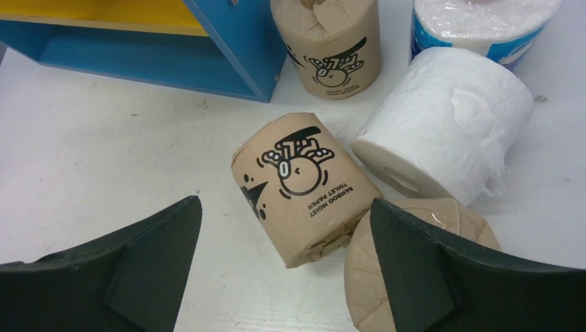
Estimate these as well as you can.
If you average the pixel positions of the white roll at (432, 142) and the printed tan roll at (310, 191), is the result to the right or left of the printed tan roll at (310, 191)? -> Right
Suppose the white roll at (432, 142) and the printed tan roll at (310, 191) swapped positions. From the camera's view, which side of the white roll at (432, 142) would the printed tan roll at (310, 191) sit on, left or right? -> Right
